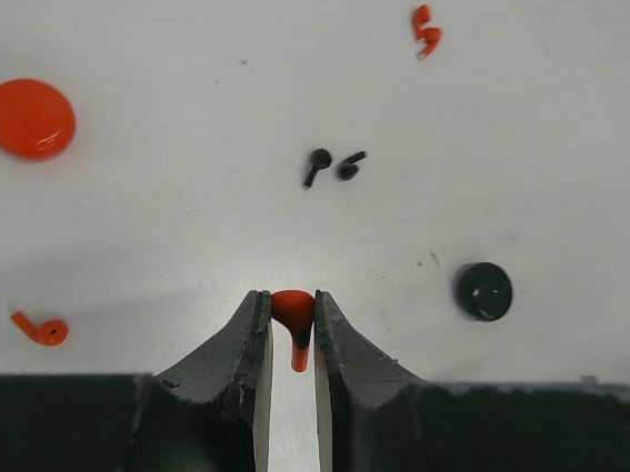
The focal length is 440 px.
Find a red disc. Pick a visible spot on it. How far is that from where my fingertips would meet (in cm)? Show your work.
Where the fingertips would meet: at (294, 301), depth: about 14.9 cm
Red disc: at (28, 117), depth: about 25.5 cm
Ahead = object depth - fingertip depth = 25.5 - 14.9 = 10.6 cm
Right of the fingertips: about -15.7 cm
Down from the fingertips: about -9.6 cm
Total distance = sqrt(ahead^2 + right^2 + down^2) = sqrt(10.6^2 + (-15.7)^2 + (-9.6)^2) = 21.2 cm
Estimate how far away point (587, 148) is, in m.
0.44
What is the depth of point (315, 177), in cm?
32.6
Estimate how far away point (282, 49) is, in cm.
33.8
